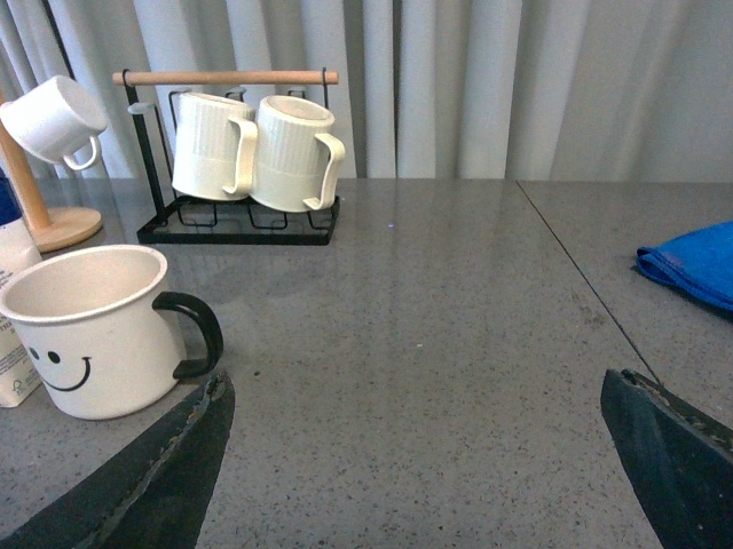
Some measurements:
Q1. Let me know the depth of the point at [75, 394].
A1. Maybe 274 millimetres.

Q2. Guess how far the point at [245, 508] is from the lens.
A2. 241 millimetres or so.

Q3. Of the two, the point at [326, 58] and the point at [394, 328], which is closest to the camera?
A3. Should be the point at [394, 328].

